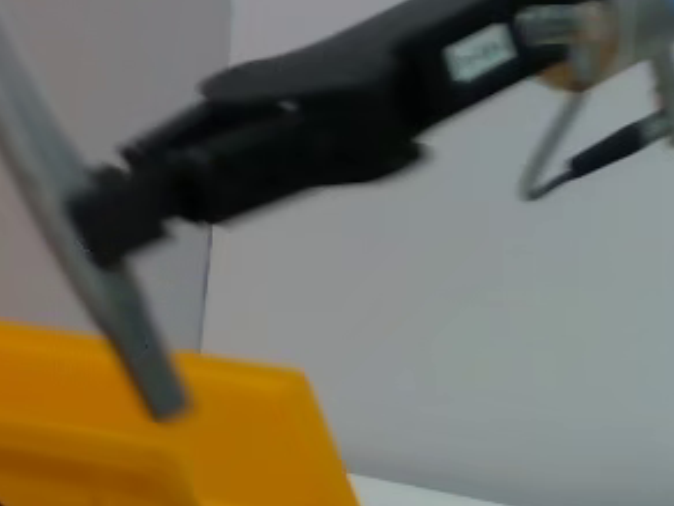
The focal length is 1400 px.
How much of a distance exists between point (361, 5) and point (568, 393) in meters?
0.27

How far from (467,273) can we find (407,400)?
9.1 centimetres

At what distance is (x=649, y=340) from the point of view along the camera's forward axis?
33.01 inches

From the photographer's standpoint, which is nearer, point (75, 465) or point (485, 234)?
point (75, 465)

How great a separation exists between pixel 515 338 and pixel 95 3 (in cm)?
31.4

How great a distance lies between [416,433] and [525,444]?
0.07 meters

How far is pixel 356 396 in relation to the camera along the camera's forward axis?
2.937ft

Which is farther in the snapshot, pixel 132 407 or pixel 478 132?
pixel 478 132

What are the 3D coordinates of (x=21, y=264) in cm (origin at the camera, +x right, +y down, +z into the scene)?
(-15.5, 0.7, 72.1)

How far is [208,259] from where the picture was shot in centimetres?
91.5

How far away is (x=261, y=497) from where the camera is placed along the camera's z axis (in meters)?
0.58

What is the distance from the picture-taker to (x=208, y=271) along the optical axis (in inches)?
36.07

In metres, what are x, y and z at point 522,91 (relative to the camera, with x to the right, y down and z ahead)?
(0.112, -0.098, 0.850)

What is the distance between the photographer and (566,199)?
84.8 cm

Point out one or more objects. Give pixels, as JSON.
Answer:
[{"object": "knife", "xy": [31, 142]}]

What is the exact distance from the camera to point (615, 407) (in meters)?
0.85

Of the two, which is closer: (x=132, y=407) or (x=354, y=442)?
(x=132, y=407)

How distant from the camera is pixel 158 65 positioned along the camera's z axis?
2.694 feet
